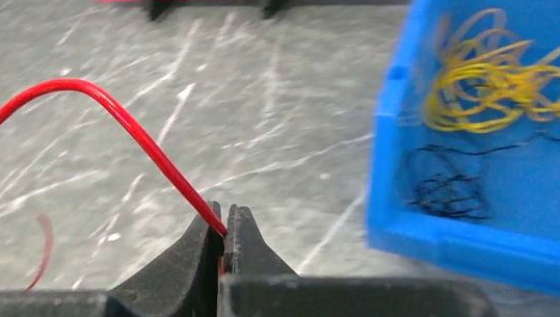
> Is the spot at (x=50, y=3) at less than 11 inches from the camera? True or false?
false
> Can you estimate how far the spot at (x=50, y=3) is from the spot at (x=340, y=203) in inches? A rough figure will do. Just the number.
21
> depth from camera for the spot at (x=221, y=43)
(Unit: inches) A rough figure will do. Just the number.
19
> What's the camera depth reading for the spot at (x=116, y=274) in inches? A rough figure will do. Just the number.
13
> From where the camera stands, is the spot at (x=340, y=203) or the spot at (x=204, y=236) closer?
spot at (x=204, y=236)
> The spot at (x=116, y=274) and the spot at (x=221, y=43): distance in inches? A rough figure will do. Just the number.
11
